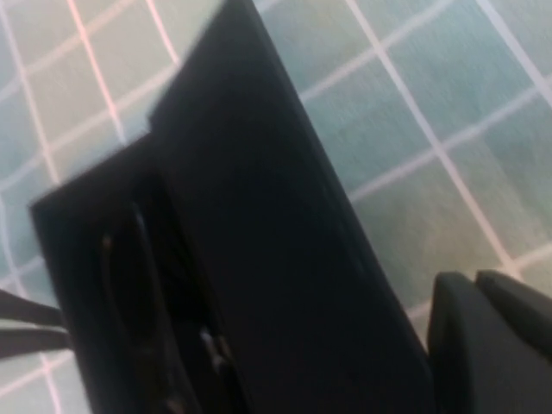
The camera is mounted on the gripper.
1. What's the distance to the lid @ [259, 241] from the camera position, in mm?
170
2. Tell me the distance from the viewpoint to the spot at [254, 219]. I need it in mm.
171
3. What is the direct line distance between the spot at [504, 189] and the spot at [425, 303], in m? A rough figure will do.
0.05
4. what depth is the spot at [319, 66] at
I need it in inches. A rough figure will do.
9
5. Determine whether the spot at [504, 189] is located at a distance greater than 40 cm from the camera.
Nope.
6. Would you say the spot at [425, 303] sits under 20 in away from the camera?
Yep.
